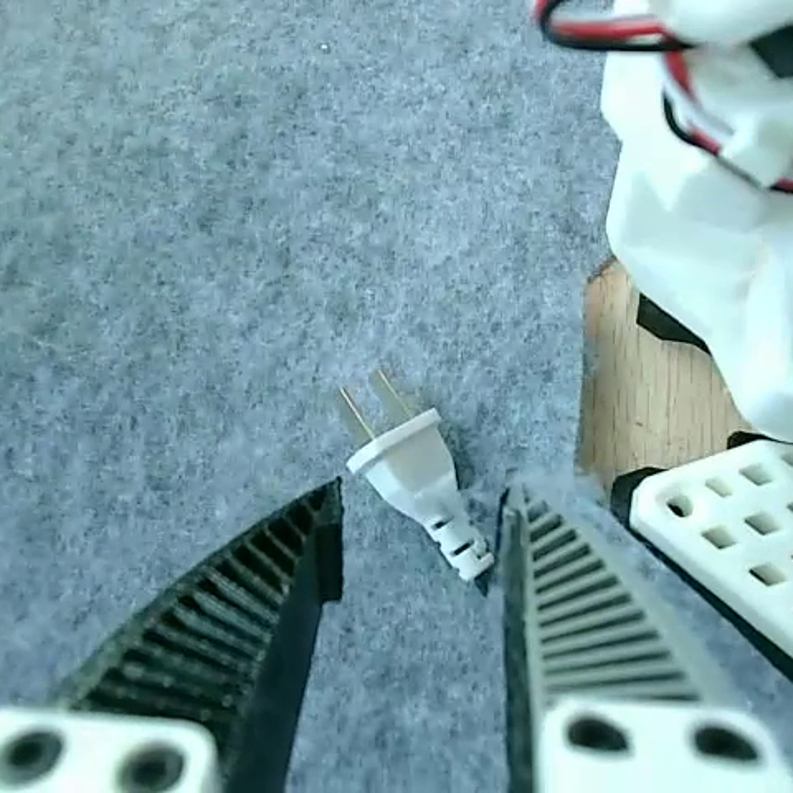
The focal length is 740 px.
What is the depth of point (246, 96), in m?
0.228
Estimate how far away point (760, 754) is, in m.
0.071
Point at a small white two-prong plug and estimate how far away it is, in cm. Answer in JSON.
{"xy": [410, 470], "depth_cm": 16.6}
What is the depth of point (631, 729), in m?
0.074
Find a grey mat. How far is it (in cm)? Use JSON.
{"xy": [108, 248], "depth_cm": 21.8}
